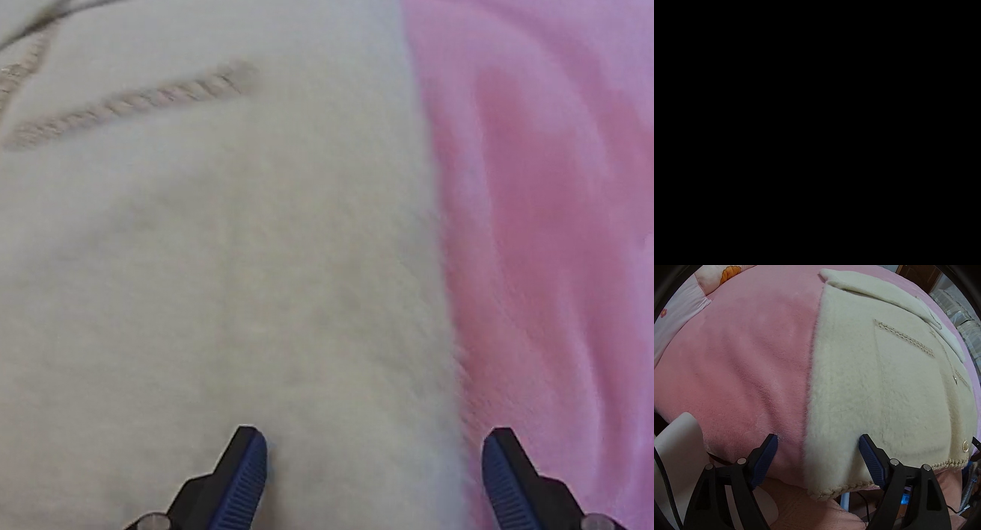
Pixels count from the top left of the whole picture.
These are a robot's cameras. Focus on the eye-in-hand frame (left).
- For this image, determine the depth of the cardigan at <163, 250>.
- 0.144 meters
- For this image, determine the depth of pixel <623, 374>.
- 0.110 meters
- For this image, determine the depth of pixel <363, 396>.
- 0.116 meters
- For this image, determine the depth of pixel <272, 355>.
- 0.124 meters
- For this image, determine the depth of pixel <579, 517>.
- 0.066 meters
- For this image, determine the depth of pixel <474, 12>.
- 0.199 meters
